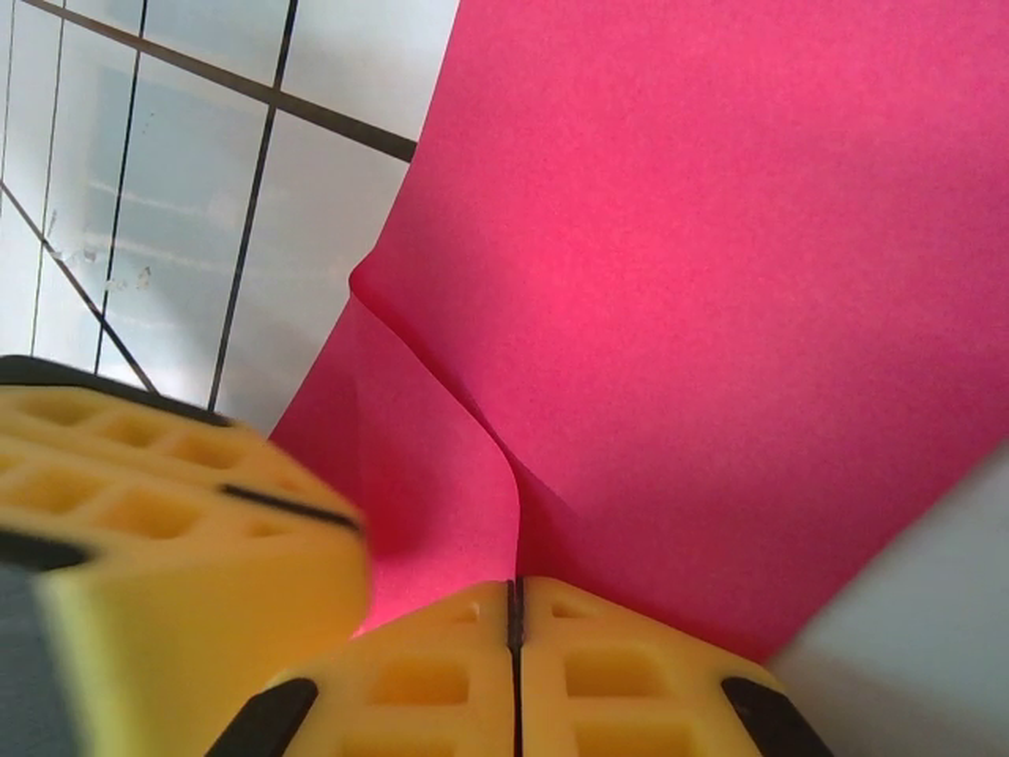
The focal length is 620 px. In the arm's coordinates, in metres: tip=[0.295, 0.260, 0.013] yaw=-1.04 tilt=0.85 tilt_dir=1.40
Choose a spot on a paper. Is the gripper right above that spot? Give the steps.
Paper: at (726, 284)
Spot straight below the gripper: (536, 607)
Error right in the picture ≈ 0.032 m
Error up in the picture ≈ 0.045 m
Picture right, in the arm's axes = (cos(yaw), sin(yaw)) = (cos(-1.04), sin(-1.04)) = (0.506, -0.862)
Picture up, in the arm's axes = (-sin(yaw), cos(yaw)) = (0.862, 0.506)
Move = error right × picture right + error up × picture up = 0.032 × (0.506, -0.862) + 0.045 × (0.862, 0.506) = (0.055, -0.005) m
Goal = tip + move = (0.295, 0.260) + (0.055, -0.005) = (0.350, 0.255) m
Distance to move = √(0.055² + (-0.005)²) = 0.055 m
Lined up (within 0.02 m)? 0.055 ≥ 0.02, so no
